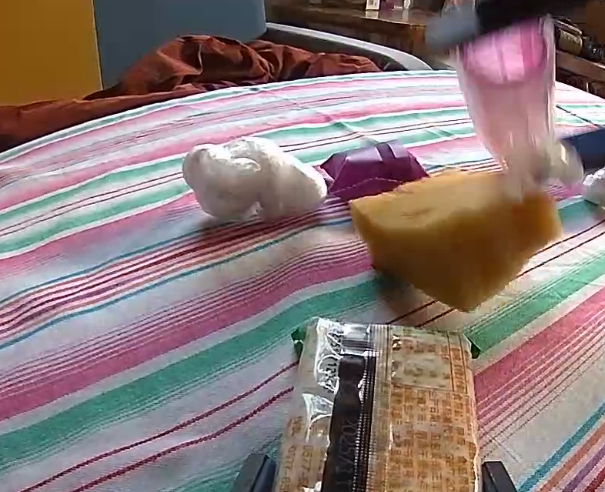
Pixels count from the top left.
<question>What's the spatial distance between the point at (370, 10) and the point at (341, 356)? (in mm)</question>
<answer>The point at (370, 10) and the point at (341, 356) are 1296 millimetres apart.</answer>
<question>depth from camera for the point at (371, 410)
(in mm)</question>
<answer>From where the picture was taken, the point at (371, 410) is about 113 millimetres away.</answer>
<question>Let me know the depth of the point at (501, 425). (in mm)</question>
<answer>The point at (501, 425) lies at roughly 128 millimetres from the camera.</answer>
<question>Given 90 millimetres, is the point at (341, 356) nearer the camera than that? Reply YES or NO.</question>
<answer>NO.</answer>
